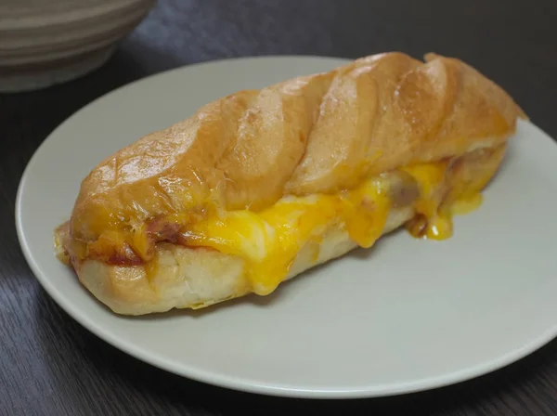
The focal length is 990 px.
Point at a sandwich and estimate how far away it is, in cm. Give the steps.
Position in the image: (288, 182)
Endpoints: (61, 260), (514, 104)
Span in the image = √((514 - 61)² + (260 - 104)²) = 479 px
True span ≈ 18.0 cm
Depth = focal length · true span / span in the image = 990 · 18.0 / 479 = 37.2 cm
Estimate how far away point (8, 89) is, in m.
0.48
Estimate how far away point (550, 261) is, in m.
0.39
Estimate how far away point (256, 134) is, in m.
0.37
